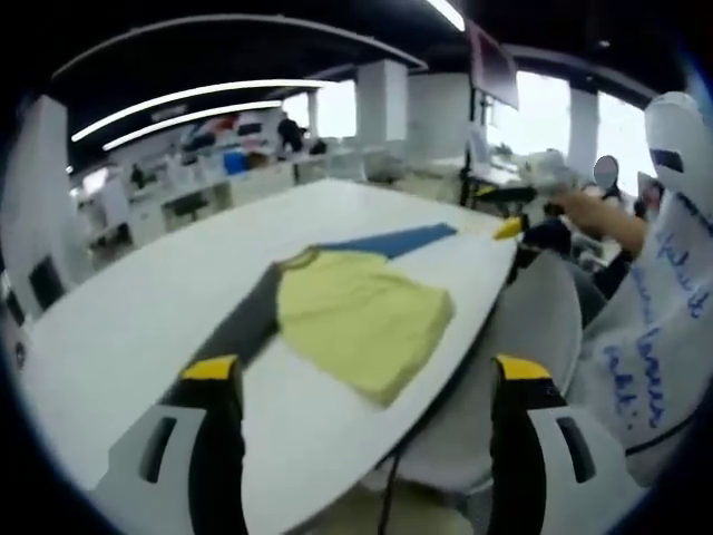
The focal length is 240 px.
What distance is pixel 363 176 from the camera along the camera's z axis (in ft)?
9.095

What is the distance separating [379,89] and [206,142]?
4.257 m

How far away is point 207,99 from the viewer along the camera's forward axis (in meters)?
3.874

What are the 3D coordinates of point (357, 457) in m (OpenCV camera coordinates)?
(-0.009, 0.239, 0.215)

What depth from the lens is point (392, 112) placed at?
3961 mm

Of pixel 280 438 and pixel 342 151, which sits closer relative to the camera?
pixel 280 438

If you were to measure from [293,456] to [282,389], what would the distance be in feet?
0.357

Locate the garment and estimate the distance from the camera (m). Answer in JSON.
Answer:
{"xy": [358, 313], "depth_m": 0.438}

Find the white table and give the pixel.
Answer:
(135, 322)

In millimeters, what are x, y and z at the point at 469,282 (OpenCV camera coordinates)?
(246, 50, 516)

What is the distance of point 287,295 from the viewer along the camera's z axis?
1.581 ft

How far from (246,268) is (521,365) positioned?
63.2 cm

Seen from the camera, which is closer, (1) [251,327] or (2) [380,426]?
(2) [380,426]

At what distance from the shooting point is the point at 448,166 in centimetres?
234.1

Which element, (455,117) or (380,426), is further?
(455,117)

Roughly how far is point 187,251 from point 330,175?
204.6 centimetres

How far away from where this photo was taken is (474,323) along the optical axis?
1.332 feet

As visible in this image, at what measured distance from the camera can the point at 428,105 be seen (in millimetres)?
4229

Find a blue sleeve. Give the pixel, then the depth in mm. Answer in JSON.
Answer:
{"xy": [390, 240], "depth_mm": 695}

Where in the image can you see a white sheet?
[657, 334]

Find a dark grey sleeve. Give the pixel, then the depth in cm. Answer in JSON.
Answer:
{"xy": [240, 322], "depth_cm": 40.8}

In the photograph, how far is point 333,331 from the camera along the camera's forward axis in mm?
397
